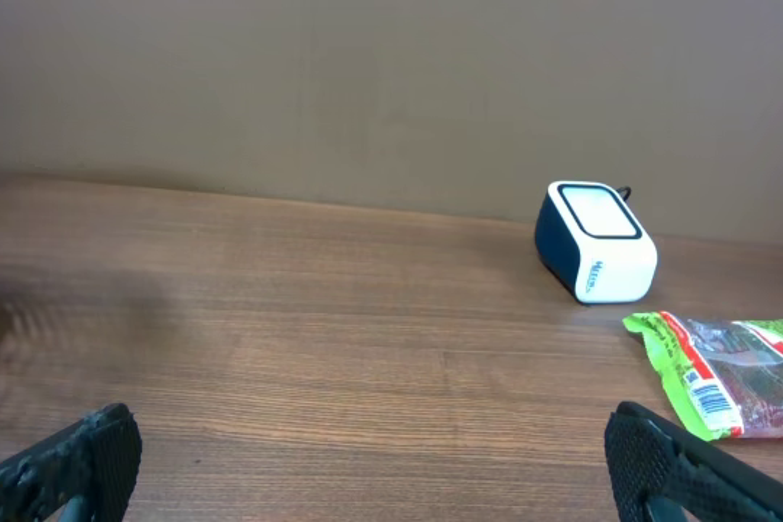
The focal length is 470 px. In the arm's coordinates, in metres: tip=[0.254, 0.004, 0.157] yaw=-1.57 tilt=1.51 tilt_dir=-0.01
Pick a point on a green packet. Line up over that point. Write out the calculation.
Green packet: pixel (746, 370)
Where the gripper would land: below the picture
Offset right in the picture ≈ 0.297 m
Offset up in the picture ≈ 0.199 m
Picture right, in the arm's axes = (cos(yaw), sin(yaw)) = (cos(-1.57), sin(-1.57)) = (0.001, -1.000)
Picture up, in the arm's axes = (-sin(yaw), cos(yaw)) = (1.000, 0.001)
Move = offset right × picture right + offset up × picture up = 0.297 × (0.001, -1.000) + 0.199 × (1.000, 0.001) = (0.199, -0.297) m
Goal = tip + move = (0.254, 0.004) + (0.199, -0.297) = (0.453, -0.293) m
Length of the move = √(0.199² + (-0.297)²) = 0.358 m
Lined up before moving (within 0.02 m)? 0.358 ≥ 0.02, so no
